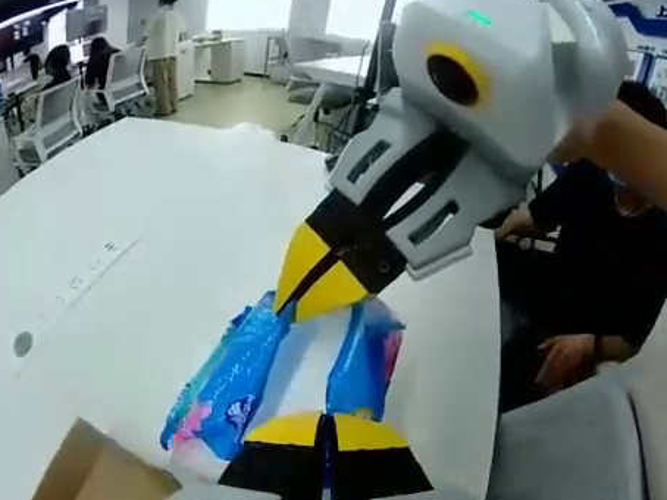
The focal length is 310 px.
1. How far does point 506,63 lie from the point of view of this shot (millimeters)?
Approximately 73mm.
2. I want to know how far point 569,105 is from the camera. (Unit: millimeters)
About 74mm.
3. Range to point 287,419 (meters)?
The depth is 0.092m.
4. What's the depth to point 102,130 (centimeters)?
Around 74.9cm.
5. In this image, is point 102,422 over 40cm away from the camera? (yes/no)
No
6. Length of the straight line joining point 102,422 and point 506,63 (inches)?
16.0in
